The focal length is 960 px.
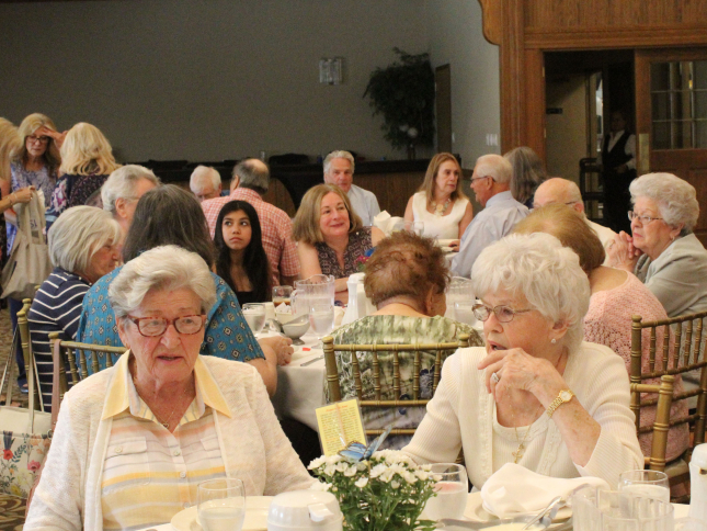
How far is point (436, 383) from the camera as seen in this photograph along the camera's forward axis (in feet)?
8.84

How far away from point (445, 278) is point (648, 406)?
2.45ft

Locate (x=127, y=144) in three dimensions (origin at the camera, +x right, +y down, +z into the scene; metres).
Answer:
(-3.55, -1.90, 15.07)

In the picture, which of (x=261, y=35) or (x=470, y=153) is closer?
(x=470, y=153)

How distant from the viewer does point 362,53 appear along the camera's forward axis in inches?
597

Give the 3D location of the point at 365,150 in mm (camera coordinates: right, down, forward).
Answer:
(192, -1831, 15361)

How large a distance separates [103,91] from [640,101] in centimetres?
850

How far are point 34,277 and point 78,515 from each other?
3830mm

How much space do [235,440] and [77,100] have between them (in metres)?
13.7

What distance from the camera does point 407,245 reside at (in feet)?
10.1

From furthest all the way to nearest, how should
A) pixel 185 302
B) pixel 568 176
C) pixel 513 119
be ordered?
pixel 568 176 → pixel 513 119 → pixel 185 302

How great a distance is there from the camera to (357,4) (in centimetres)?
1507

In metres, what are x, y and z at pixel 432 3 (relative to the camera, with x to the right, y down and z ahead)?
(1.18, -3.92, 14.41)

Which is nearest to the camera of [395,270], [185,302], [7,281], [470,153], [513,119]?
[185,302]

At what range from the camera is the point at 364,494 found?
1455mm

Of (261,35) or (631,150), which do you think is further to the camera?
(261,35)

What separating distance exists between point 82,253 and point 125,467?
5.10ft

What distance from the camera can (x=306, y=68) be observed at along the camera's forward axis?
49.7 ft

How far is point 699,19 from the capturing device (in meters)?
9.94

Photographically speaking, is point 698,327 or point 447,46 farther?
point 447,46

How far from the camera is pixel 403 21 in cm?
1515

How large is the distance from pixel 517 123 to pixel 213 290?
321 inches

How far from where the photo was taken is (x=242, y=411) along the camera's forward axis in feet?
7.30
